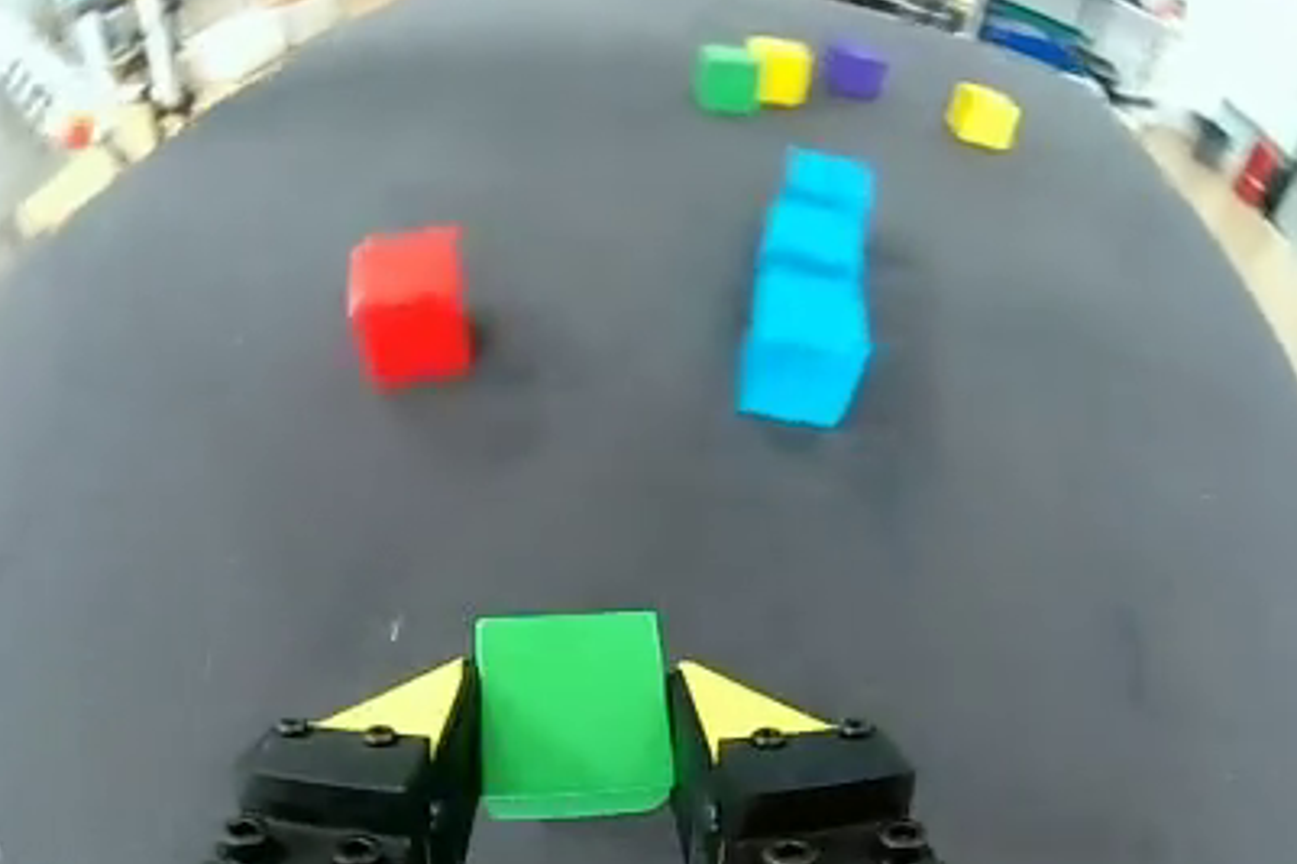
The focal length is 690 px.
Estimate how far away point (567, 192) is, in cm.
27.0
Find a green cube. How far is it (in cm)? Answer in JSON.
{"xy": [574, 729], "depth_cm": 9.6}
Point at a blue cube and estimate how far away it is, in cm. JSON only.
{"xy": [813, 341], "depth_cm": 17.2}
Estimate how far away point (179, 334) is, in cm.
20.6
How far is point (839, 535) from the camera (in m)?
0.17
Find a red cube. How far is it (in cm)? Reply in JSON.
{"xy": [409, 318], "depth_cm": 17.8}
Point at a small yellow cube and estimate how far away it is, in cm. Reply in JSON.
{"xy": [984, 114], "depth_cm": 33.8}
